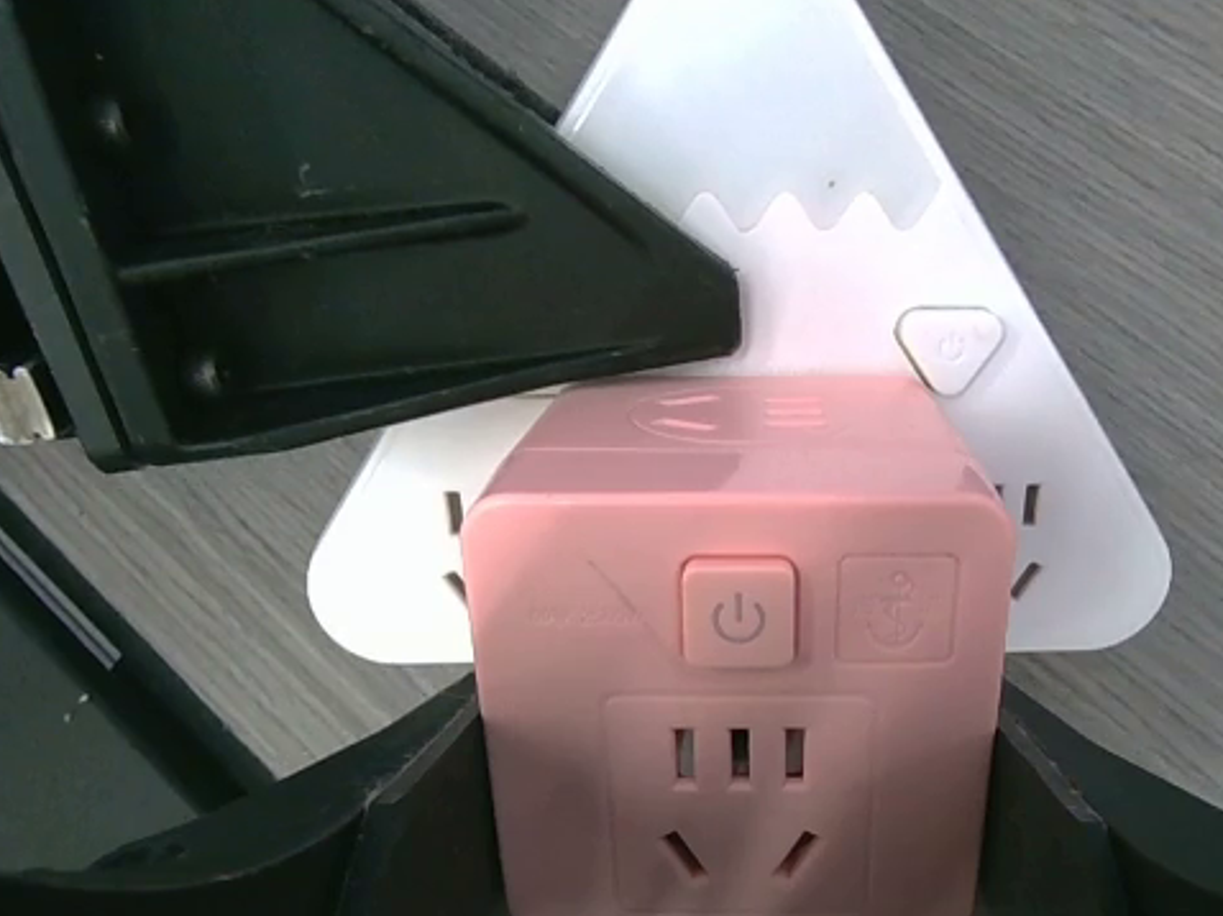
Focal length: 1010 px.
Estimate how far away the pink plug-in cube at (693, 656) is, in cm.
11.4
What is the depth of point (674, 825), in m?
0.118
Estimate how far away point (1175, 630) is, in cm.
20.2
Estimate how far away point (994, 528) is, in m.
0.106
